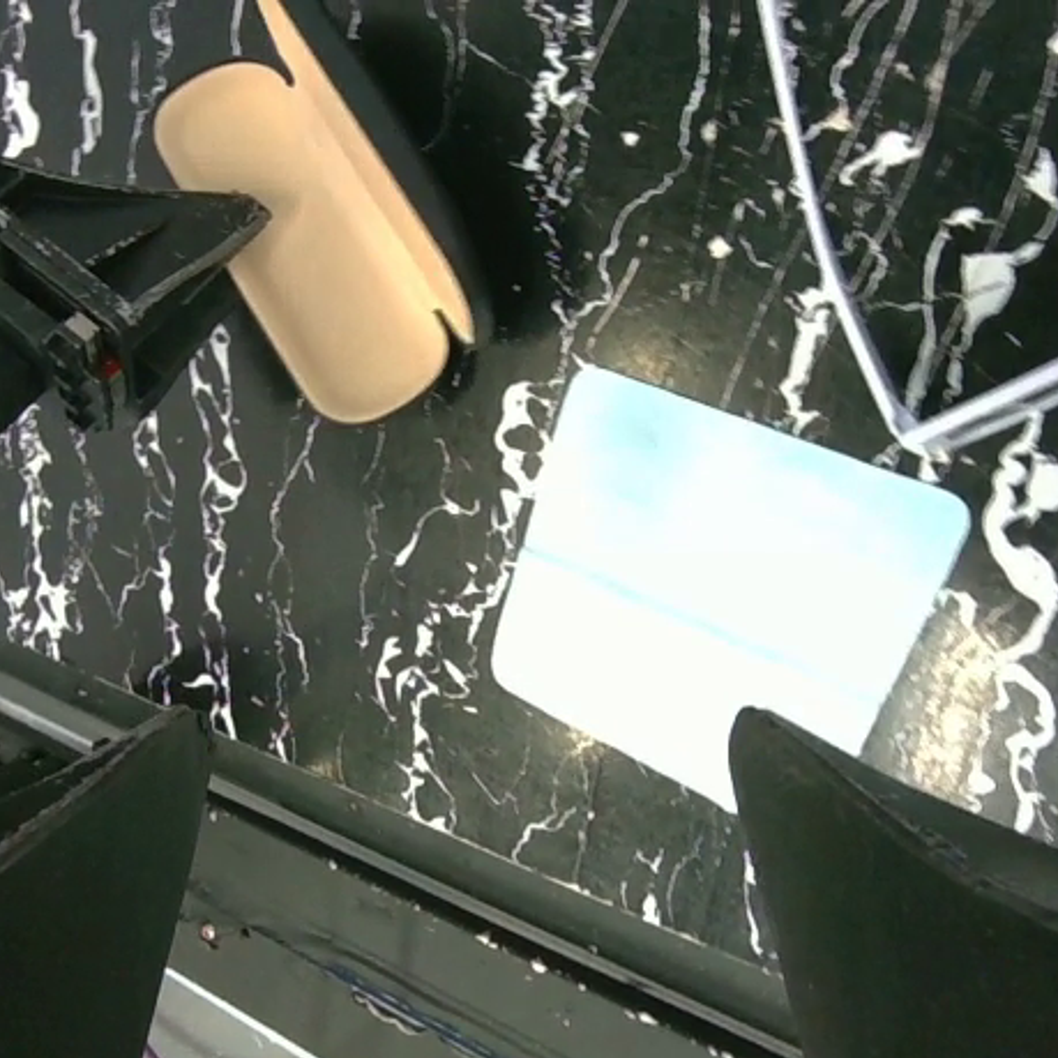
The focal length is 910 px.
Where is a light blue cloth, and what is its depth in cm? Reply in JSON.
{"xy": [718, 565], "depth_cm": 32.1}
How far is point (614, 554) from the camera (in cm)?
34.0
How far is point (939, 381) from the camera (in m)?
0.272
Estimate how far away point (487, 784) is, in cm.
39.7
